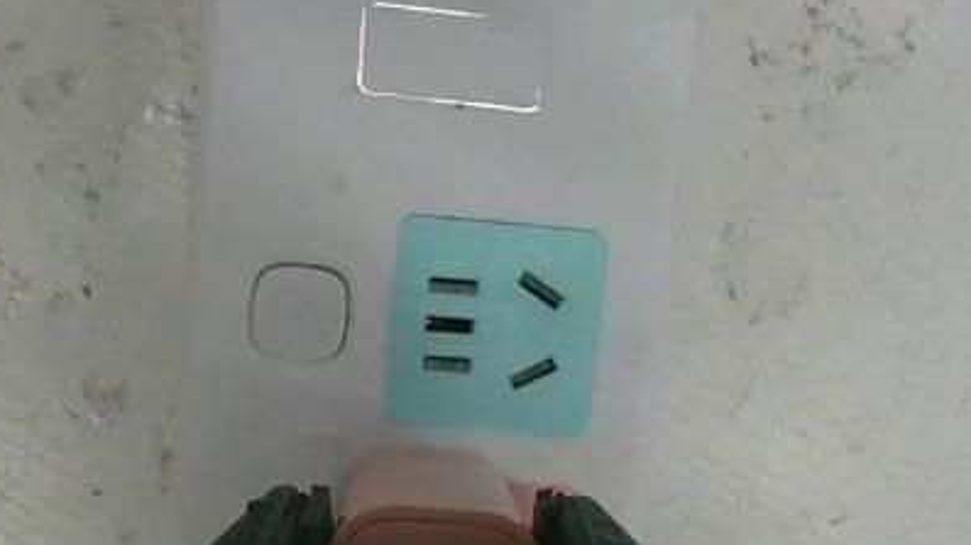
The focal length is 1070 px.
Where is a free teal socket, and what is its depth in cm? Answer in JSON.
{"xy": [502, 282], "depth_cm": 17.6}
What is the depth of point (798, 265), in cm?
22.1
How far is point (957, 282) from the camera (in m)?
0.229
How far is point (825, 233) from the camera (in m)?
0.221
